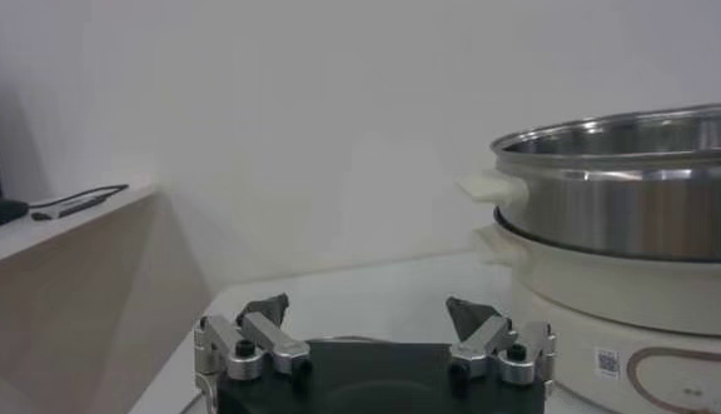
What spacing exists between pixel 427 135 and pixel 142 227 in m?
0.525

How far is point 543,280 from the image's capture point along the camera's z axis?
1.142 feet

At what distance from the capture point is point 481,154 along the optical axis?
69.8cm

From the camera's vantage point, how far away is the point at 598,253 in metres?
0.299

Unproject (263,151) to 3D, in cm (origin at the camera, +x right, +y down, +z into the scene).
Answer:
(-16.5, -9.3, 69.5)

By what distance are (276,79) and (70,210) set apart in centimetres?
35.0

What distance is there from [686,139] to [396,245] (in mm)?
431

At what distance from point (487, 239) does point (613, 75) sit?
460 mm

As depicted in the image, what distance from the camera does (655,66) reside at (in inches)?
25.97

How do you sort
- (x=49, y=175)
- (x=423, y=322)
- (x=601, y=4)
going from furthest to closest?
(x=49, y=175) > (x=601, y=4) > (x=423, y=322)

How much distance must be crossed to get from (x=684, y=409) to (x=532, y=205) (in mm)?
172

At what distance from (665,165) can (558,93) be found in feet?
1.496

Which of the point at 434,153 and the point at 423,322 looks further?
the point at 434,153

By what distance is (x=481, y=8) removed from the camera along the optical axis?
648mm

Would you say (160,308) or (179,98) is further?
(160,308)

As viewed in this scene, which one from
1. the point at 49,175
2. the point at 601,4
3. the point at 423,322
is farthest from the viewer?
the point at 49,175

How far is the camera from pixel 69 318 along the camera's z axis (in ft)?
2.499

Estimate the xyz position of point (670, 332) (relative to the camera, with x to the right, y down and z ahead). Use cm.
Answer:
(21.6, 8.7, 28.8)

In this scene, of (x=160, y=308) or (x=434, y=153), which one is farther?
(x=160, y=308)

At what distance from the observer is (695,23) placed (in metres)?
0.642

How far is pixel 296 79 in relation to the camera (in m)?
0.669

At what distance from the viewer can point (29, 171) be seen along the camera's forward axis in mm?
701

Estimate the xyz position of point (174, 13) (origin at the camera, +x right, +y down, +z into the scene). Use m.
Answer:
(-0.297, -0.309, 0.644)
